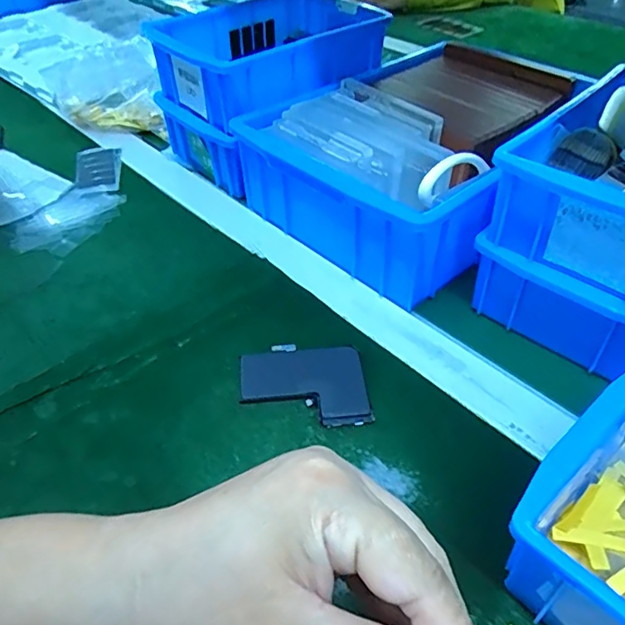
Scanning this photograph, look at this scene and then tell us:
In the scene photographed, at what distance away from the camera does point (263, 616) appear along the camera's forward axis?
0.139 meters

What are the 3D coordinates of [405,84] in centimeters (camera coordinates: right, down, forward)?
(9.1, -22.2, 52.4)

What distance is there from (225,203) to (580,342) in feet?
1.046

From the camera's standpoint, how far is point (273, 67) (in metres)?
0.452

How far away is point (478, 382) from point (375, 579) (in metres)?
0.211

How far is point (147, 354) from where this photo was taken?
0.355 metres

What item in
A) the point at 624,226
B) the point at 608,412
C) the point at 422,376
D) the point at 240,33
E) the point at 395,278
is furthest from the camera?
the point at 240,33

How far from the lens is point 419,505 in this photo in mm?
279

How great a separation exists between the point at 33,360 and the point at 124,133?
33.9 centimetres

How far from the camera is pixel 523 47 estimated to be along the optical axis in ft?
2.654

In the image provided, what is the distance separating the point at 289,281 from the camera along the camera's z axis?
1.315 ft

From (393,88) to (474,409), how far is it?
0.339 m

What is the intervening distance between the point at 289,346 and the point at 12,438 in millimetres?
170

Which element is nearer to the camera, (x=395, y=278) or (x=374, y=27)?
(x=395, y=278)

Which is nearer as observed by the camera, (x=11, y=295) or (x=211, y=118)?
(x=11, y=295)

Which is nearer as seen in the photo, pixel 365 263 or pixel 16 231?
pixel 365 263

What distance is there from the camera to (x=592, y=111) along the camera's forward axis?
36.3cm

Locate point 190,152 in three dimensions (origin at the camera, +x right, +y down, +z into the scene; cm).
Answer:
(-12.4, -16.2, 54.8)

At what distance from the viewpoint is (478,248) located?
350mm

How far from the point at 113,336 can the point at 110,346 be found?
11mm

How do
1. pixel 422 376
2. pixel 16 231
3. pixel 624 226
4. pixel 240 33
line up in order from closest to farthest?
pixel 624 226 → pixel 422 376 → pixel 16 231 → pixel 240 33

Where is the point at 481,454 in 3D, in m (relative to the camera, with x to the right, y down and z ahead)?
(0.095, 0.080, 0.302)

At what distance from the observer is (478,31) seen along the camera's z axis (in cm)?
87.1
